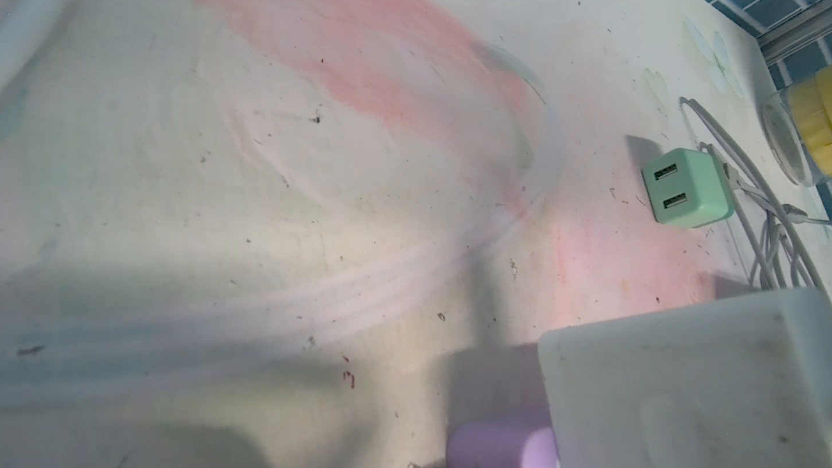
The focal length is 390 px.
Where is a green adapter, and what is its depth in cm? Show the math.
Position in the image: (684, 177)
Endpoints: (650, 199), (725, 176)
Size in the image = √((725 − 650)² + (199 − 176)²) = 78 px
Physical size ≈ 4.7 cm
Depth = focal length × physical size / size in the image = 390 × 4.7 / 78 = 23.5 cm
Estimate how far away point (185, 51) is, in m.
0.115
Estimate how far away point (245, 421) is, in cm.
9.9
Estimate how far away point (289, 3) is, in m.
0.139
